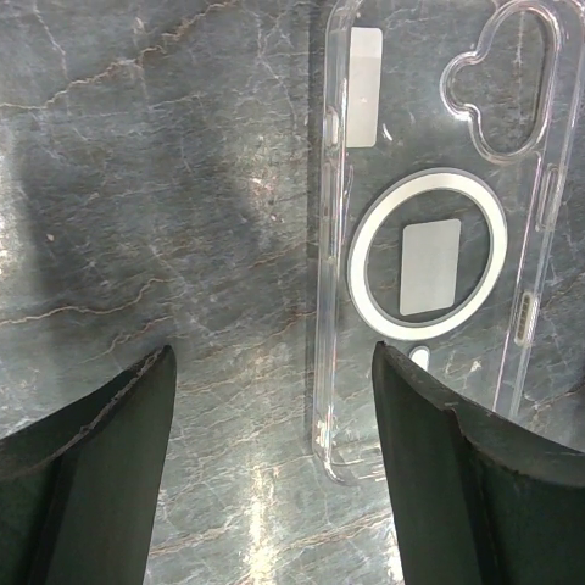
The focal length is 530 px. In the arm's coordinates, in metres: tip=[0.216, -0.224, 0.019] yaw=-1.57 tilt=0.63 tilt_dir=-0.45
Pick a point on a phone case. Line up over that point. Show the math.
Phone case: pixel (410, 133)
Spot straight below the gripper: (262, 344)
Gap right in the picture ≈ 0.043 m
Gap up in the picture ≈ 0.061 m
Picture right, in the arm's axes = (cos(yaw), sin(yaw)) = (cos(-1.57), sin(-1.57)) = (0.001, -1.000)
Picture up, in the arm's axes = (-sin(yaw), cos(yaw)) = (1.000, 0.001)
Move = gap right · picture right + gap up · picture up = 0.043 · (0.001, -1.000) + 0.061 · (1.000, 0.001) = (0.061, -0.043) m
Goal = tip + move = (0.216, -0.224) + (0.061, -0.043) = (0.277, -0.267) m
Distance to move = √(0.061² + (-0.043)²) = 0.075 m
Lined up to begin with (within 0.02 m)? 0.075 ≥ 0.02, so no
